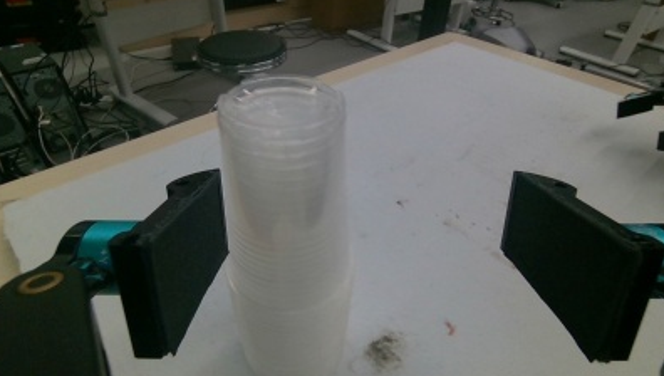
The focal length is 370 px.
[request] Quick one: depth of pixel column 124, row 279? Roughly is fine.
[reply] Around 6 cm.
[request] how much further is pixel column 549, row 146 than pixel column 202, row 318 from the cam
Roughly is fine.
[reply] Around 21 cm.
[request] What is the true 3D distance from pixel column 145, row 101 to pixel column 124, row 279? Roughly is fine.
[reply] Around 179 cm.
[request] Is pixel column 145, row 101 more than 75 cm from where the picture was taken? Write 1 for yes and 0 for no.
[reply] 1
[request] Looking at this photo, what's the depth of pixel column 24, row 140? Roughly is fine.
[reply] Around 117 cm.
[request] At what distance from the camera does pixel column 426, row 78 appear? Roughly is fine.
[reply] Around 63 cm.
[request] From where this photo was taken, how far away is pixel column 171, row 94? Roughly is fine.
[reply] Around 184 cm.
